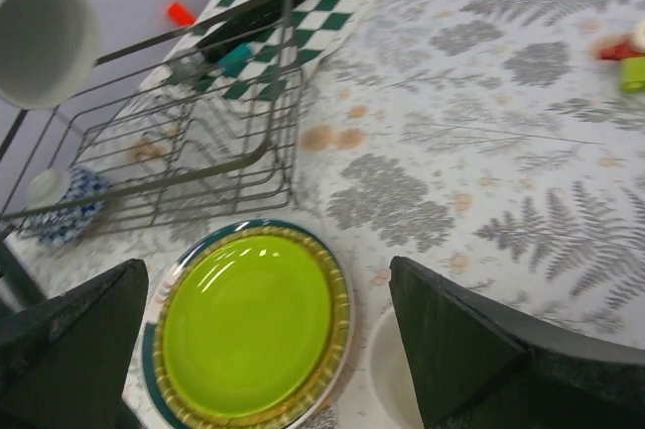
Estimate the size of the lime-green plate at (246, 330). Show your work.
True size ≈ 14.7 cm
Edges: (230, 416), (265, 236)
Apparent size = √((265 - 230)² + (416 - 236)²) = 183 px
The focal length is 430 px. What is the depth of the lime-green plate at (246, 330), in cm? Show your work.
Depth = focal length · true size / apparent size = 430 · 14.7 / 183 = 34.5 cm
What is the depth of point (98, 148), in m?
0.679
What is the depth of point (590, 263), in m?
0.305
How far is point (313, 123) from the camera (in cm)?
50.1
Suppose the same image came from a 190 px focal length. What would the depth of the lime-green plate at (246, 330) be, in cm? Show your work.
Depth = focal length · true size / apparent size = 190 · 14.7 / 183 = 15.3 cm
